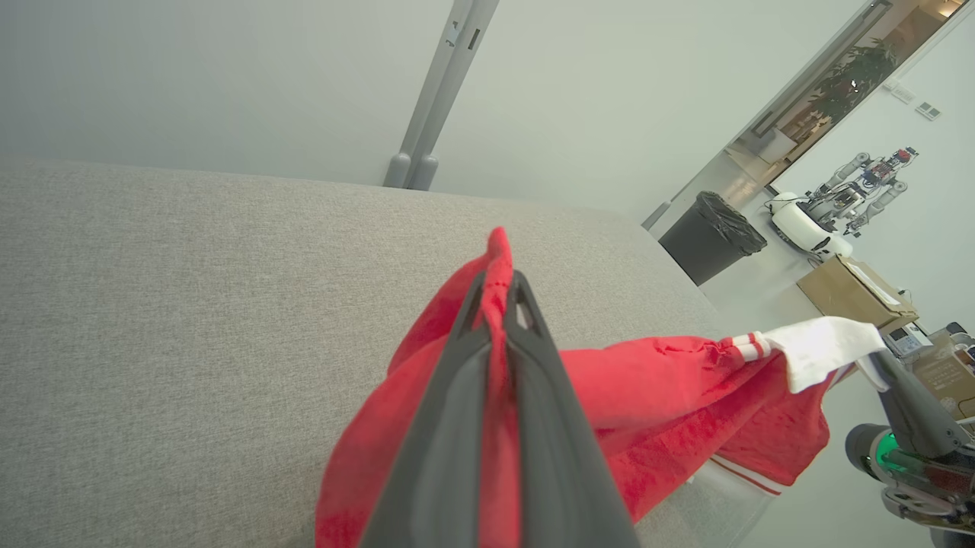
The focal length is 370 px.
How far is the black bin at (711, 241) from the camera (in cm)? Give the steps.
Physical size ≈ 23.6 cm
Edges: (684, 212), (732, 263)
Apparent size = √((732 − 684)² + (263 − 212)²) = 70 px
Distance = focal length × physical size ÷ apparent size = 370 × 23.6 ÷ 70 = 124.7 cm
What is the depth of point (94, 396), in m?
0.203
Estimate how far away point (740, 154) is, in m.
4.100
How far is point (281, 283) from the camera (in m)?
0.303
